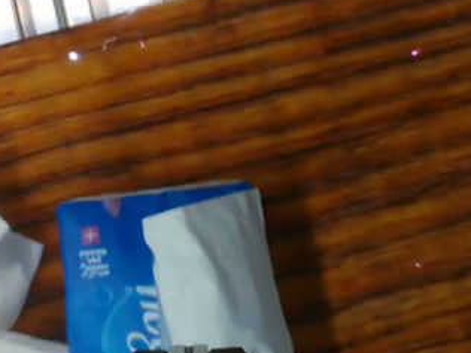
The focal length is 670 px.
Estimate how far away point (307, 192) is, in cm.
36.6
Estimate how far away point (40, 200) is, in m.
0.35
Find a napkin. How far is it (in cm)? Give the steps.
Position in the image: (212, 288)
Edge pixels: (162, 303), (273, 279)
Apparent size = √((273 - 162)² + (303 - 279)²) = 114 px
Actual size ≈ 5.4 cm
Depth = focal length × actual size / apparent size = 670 × 5.4 / 114 = 31.7 cm
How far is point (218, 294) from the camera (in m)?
0.29
